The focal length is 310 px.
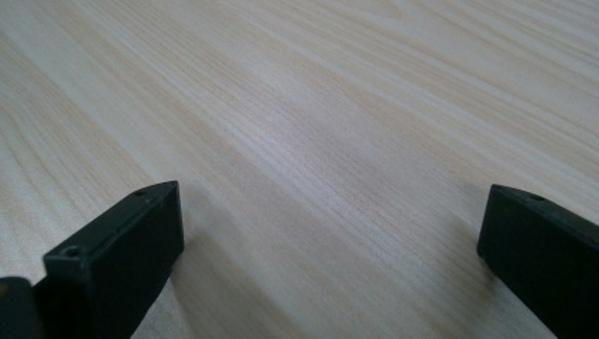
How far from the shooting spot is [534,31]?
14.4 cm

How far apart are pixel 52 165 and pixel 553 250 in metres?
0.153

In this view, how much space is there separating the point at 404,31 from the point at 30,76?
169 mm

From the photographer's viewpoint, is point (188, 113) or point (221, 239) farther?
point (188, 113)

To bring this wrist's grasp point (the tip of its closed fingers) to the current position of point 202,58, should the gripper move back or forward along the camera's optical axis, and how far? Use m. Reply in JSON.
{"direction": "forward", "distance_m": 0.025}

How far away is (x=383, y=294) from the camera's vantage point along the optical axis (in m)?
0.094

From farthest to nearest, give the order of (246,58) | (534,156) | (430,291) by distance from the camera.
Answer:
(246,58)
(534,156)
(430,291)

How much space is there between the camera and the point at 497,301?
0.304 ft

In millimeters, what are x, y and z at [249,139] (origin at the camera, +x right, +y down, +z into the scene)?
(-19, -12, 118)

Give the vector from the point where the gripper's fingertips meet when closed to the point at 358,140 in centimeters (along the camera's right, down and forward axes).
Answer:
(1.4, -1.8, 0.6)

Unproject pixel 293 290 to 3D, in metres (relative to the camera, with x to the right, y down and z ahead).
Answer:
(-0.002, 0.037, 0.094)

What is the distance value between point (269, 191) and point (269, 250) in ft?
0.068

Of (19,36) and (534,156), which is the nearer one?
(534,156)

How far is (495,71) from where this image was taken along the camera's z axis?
0.133 m

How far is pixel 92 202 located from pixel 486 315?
0.133 meters

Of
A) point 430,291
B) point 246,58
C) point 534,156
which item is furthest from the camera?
point 246,58

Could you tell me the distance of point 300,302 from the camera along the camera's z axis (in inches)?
3.65

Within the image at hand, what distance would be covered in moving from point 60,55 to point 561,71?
0.223 metres

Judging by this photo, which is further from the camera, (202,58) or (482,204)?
(202,58)

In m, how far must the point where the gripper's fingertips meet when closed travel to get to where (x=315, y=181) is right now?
0.004

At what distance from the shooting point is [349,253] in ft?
0.326

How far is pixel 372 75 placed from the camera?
0.132 meters

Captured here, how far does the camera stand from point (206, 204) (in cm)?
10.7

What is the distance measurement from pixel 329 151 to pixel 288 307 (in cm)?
5.6

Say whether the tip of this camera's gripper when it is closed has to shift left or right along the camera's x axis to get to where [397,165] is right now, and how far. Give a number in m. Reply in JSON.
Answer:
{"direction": "right", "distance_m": 0.027}

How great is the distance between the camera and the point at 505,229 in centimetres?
7.4

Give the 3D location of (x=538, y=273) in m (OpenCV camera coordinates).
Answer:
(0.051, 0.022, 0.065)
